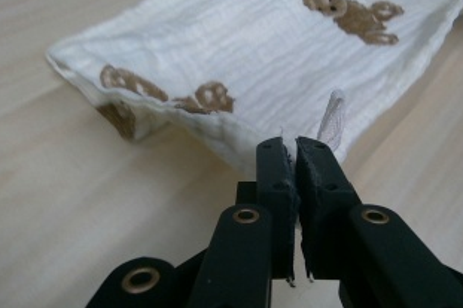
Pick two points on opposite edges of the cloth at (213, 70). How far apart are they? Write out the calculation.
Actual size ≈ 23.3 cm
Endpoints: (57, 70), (423, 70)
Apparent size = 423 - 57 = 366 px
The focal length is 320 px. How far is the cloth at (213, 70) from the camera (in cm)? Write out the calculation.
Depth = focal length × actual size / apparent size = 320 × 23.3 / 366 = 20.4 cm
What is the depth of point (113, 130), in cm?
17.6
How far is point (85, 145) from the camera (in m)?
0.169
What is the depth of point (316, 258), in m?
0.080
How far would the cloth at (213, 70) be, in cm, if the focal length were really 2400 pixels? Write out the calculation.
Depth = focal length × actual size / apparent size = 2400 × 23.3 / 366 = 152.8 cm
